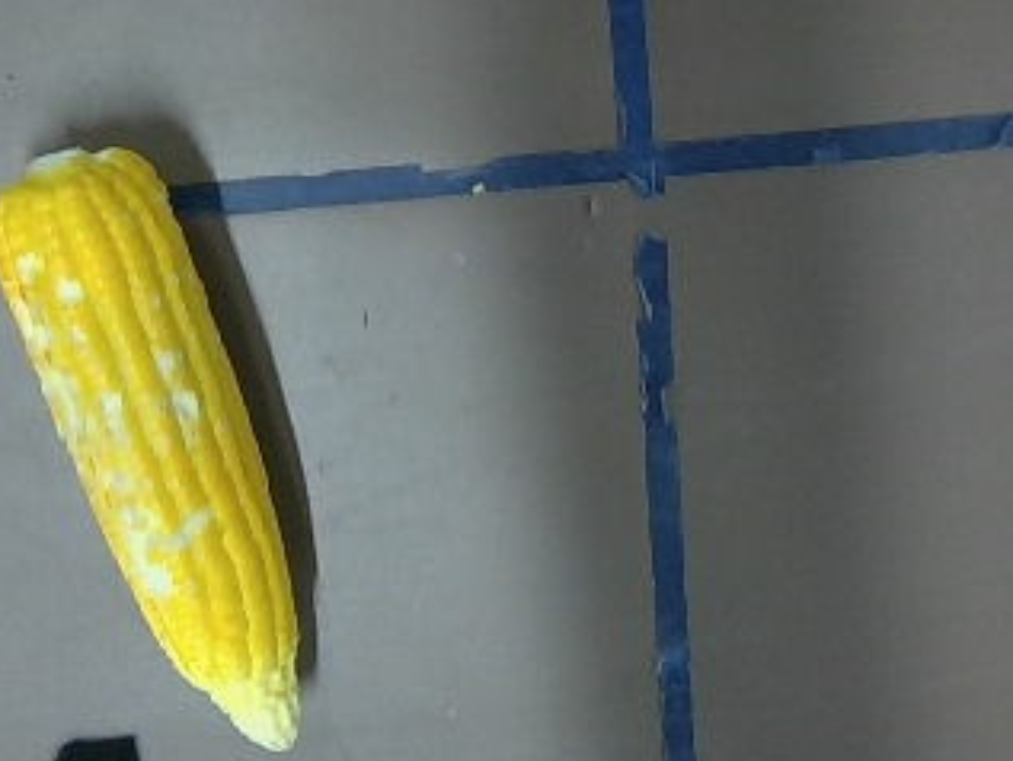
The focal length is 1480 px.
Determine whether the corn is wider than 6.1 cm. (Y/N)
N
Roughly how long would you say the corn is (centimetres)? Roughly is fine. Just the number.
17
